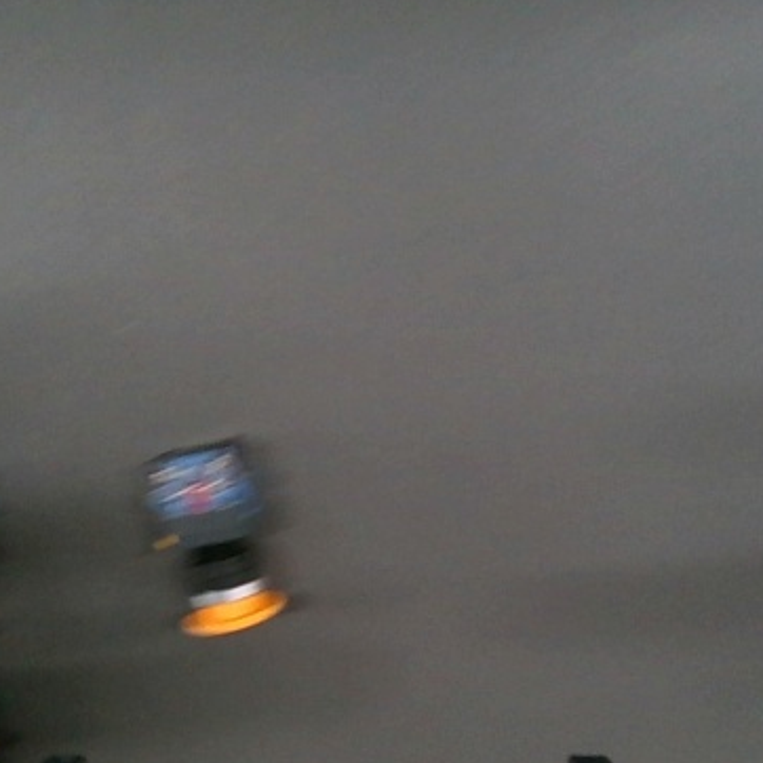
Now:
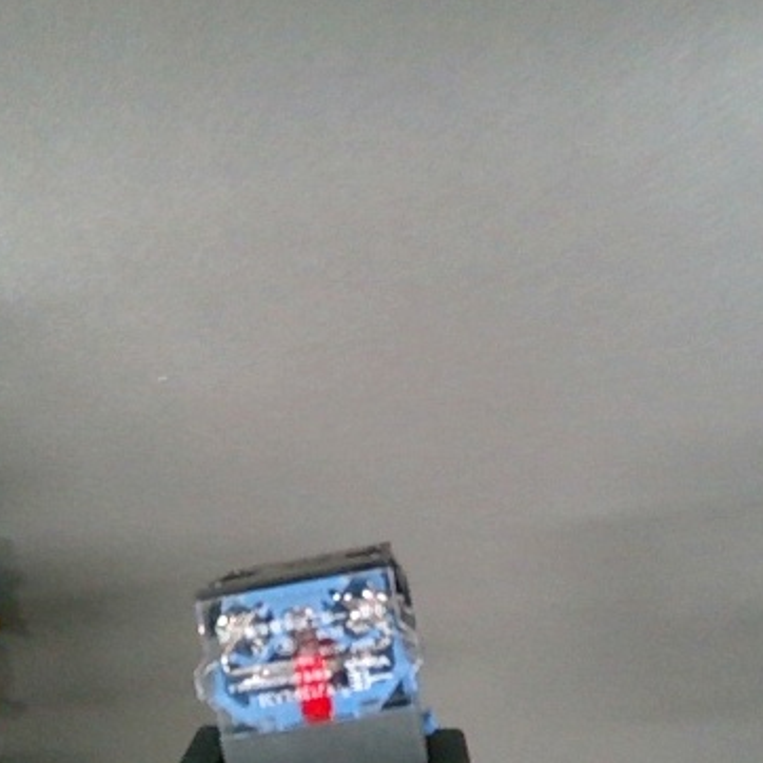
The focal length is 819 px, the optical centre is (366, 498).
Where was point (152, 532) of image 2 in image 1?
[122, 467]
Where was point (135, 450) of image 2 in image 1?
[105, 393]
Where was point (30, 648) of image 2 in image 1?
[14, 572]
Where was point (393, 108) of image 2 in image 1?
[335, 79]
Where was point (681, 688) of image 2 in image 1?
[593, 604]
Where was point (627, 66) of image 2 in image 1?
[548, 43]
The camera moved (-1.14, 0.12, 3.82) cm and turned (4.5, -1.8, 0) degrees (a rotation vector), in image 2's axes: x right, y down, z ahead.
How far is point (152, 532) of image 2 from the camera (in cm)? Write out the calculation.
In image 1: (122, 467)
Lens distortion: small
Corrected for the turn = (122, 467) rotated by (-4.5, 1.8, 0) degrees = (150, 531)
Shift in x = 150 − 152 = -2 px, too small to triangulate
Depth ≈ 32.6 cm
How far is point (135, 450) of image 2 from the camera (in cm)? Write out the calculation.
In image 1: (105, 393)
Lens distortion: small
Corrected for the turn = (105, 393) rotated by (-4.5, 1.8, 0) degrees = (135, 459)
Shift in y = 459 − 450 = 9 px, too small to triangulate
Depth ≈ 32.0 cm
